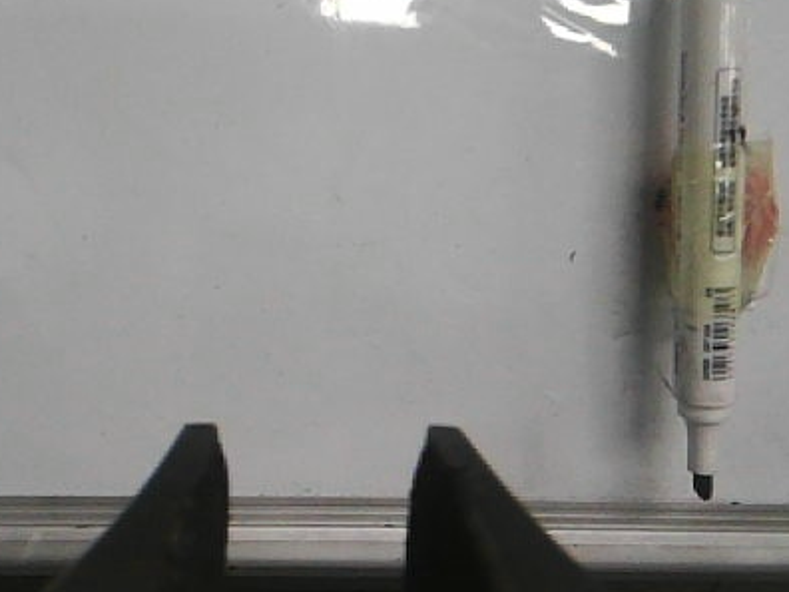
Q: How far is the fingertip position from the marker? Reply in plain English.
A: The gap from the gripper tips to the marker is around 16.0 centimetres.
